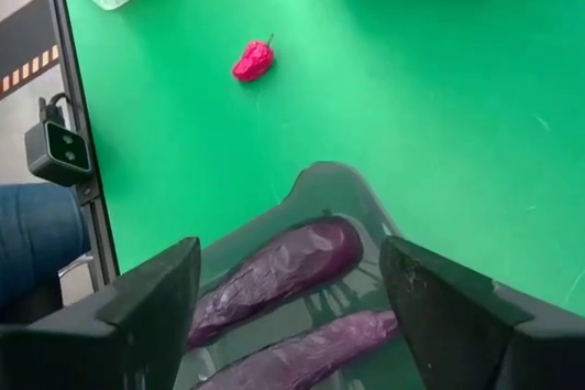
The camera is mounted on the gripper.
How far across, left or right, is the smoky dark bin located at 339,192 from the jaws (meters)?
Approximately 0.032 meters to the right.

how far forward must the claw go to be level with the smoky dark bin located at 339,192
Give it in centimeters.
10.2 centimeters.

